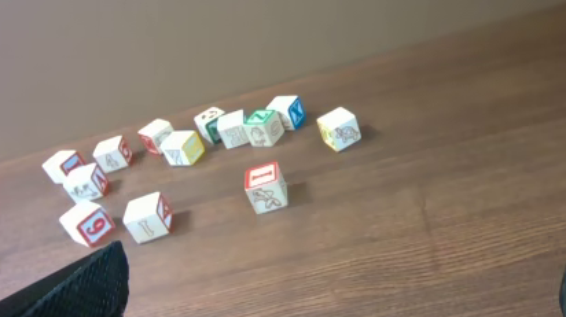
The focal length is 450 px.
which direction should the gripper slide sideways so it gets farther from the blue-marked cube @ 285,104?
Right
Would moving right or moving left take the gripper toward the baseball cube @ 147,220?
Left
To reach the blue-marked cube @ 285,104 in this image, which way should the baseball cube @ 147,220 go vertically?
Up
